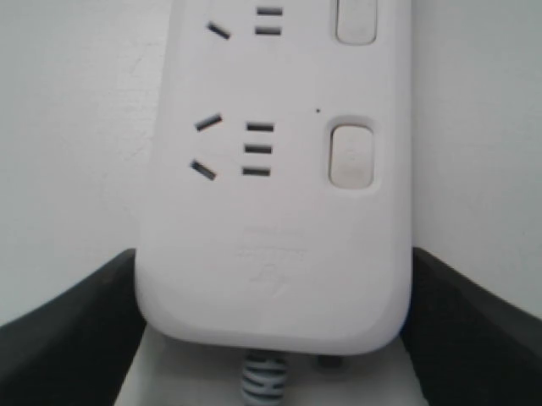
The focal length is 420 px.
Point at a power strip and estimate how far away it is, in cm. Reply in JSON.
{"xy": [275, 245], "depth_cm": 10.2}
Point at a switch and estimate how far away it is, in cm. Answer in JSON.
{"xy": [352, 143], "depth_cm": 11.0}
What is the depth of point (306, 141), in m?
0.11
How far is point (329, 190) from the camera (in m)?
0.11
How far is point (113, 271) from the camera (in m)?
0.10
